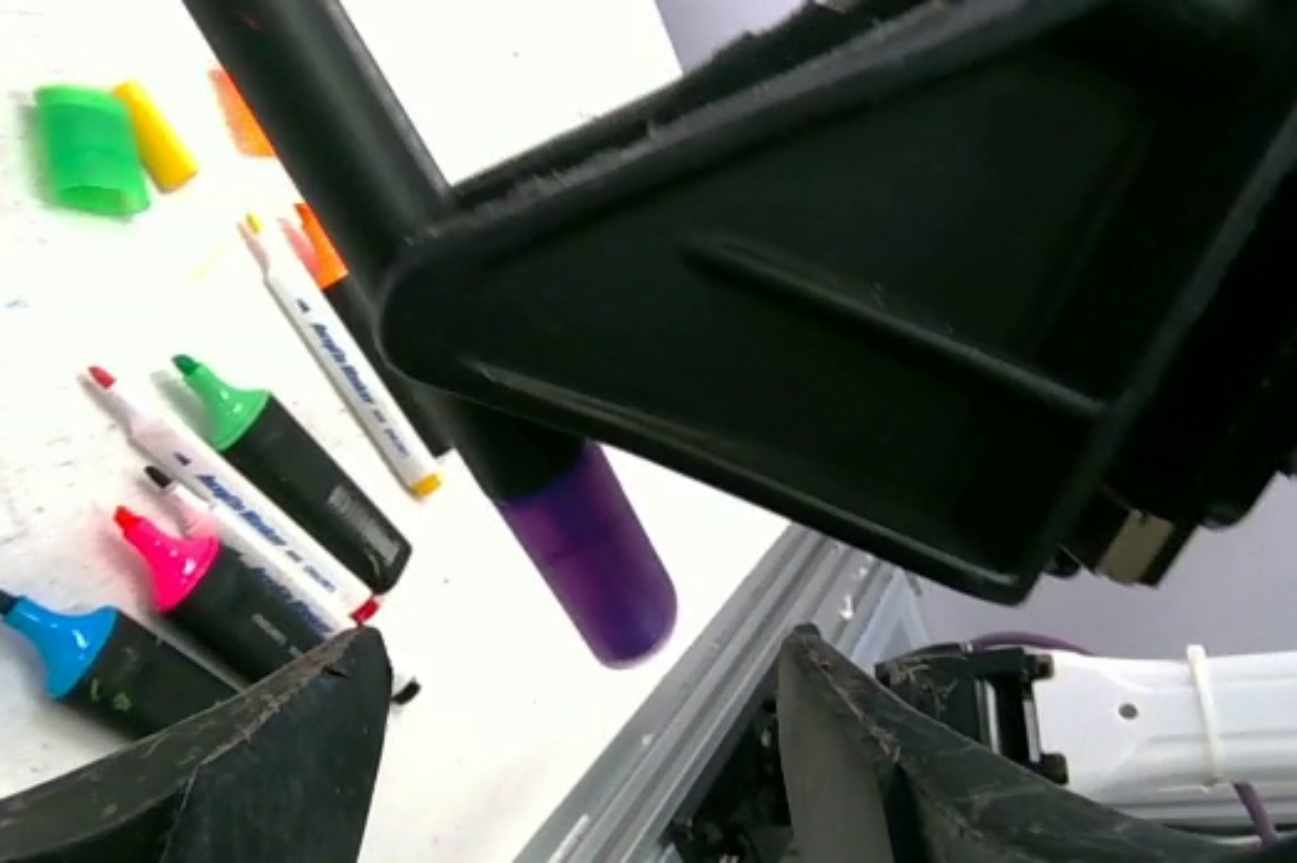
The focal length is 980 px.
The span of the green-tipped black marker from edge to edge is 2.2 centimeters.
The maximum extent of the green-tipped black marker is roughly 9.8 centimeters.
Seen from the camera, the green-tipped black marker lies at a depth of 29.4 centimeters.
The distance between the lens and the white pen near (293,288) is 32.6 centimeters.
